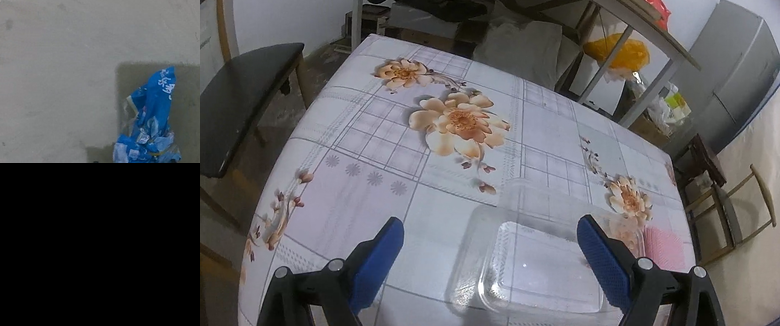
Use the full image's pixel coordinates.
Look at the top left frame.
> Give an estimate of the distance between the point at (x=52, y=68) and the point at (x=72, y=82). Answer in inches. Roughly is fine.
1in
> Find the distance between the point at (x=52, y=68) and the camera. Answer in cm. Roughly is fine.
18cm
